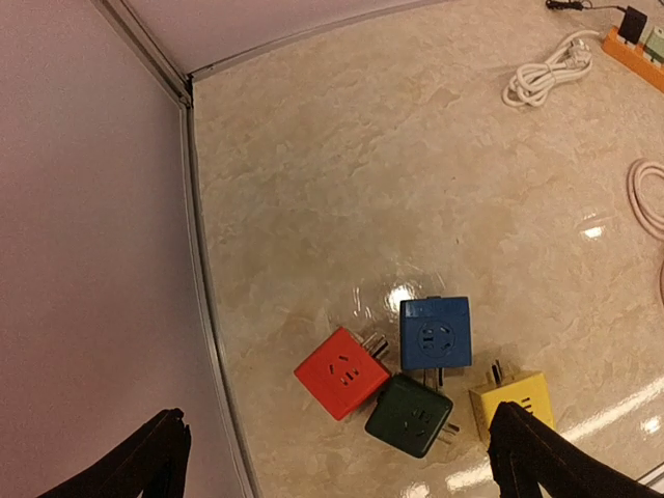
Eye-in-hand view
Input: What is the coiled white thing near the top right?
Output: It is a white electrical cable bundled up in loops.
Input: Who's closer to the camera, the spot at pixel column 139, row 228 or the red cube at column 342, row 374?
Output: The red cube at column 342, row 374
Input: How far apart are the red cube at column 342, row 374 and the spot at pixel column 139, row 228 in real space, point to point?
Output: 26.2 cm
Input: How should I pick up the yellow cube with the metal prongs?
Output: Grip it by its plastic sides and keep clear of the metal prongs so they don't bend.
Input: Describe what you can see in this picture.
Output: Several colourful cube-shaped plug adapters sit on a shiny beige marble-like surface, with coiled cables and an orange power strip off to the right and a pale panel on the left.
Input: how far is the spot at pixel column 80, row 99 from the spot at pixel column 160, row 184 in real life
Output: 16.0 cm
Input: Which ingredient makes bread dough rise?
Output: Yeast
